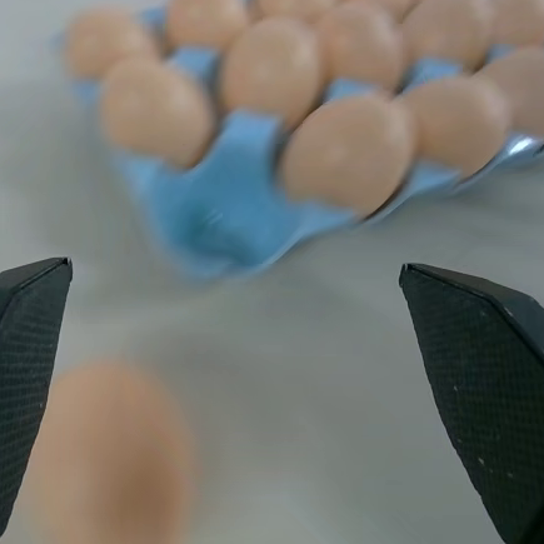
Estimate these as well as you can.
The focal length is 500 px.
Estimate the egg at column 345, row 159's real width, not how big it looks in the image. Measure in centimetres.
Probably around 3.8cm.
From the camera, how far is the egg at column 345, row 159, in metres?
The egg at column 345, row 159 sits about 0.148m away.
